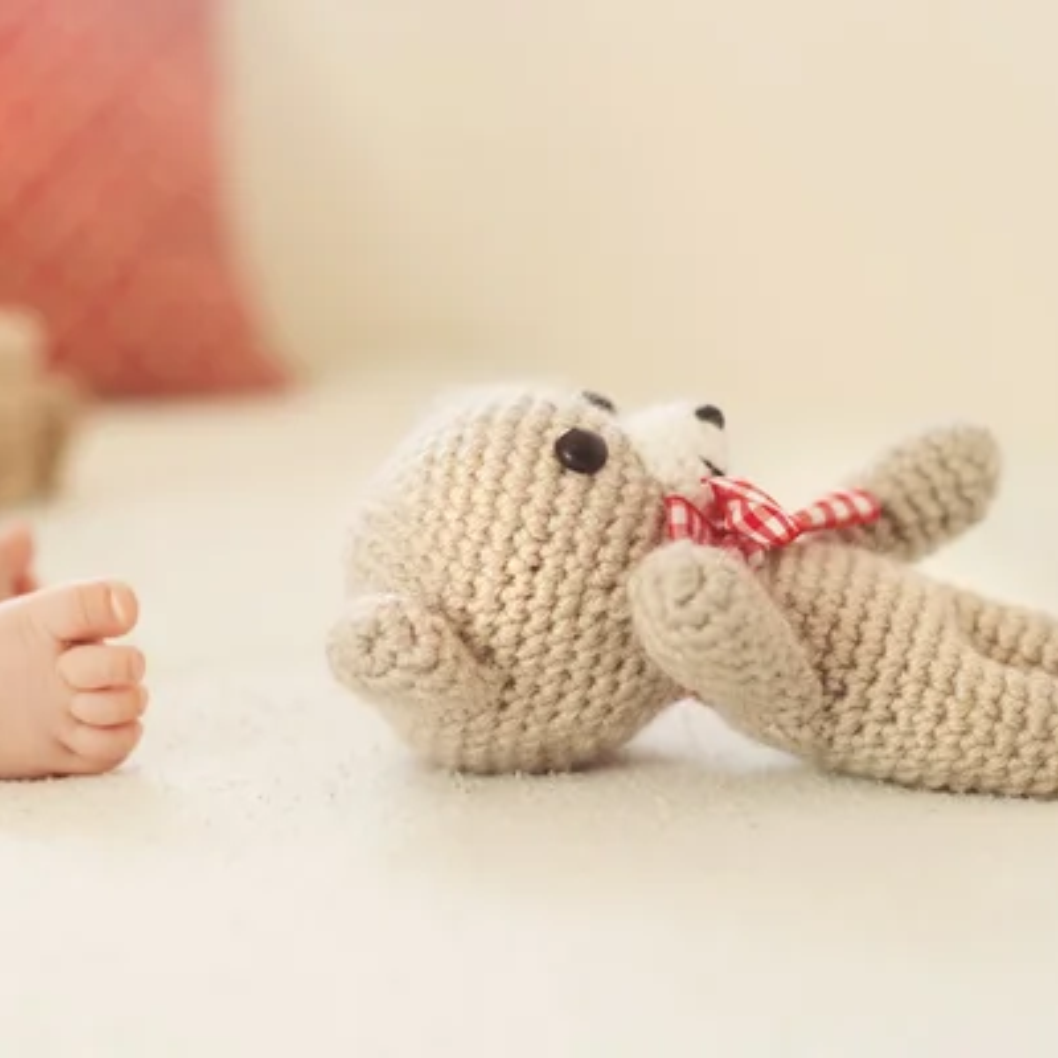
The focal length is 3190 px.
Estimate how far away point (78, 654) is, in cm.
97.0
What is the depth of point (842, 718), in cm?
93.2
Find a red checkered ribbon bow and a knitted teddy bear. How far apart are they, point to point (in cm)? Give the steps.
Red checkered ribbon bow: pixel (763, 517), depth ~ 94.8 cm
Knitted teddy bear: pixel (710, 609), depth ~ 88.0 cm
Gap across the image ~ 3.4 cm
Depth gap = 94.8 - 88.0 = 6.8 cm
Distance = sqrt(gap across the image**2 + depth gap**2) = sqrt(3.4**2 + 6.8**2) = 7.6 cm
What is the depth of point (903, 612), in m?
0.94
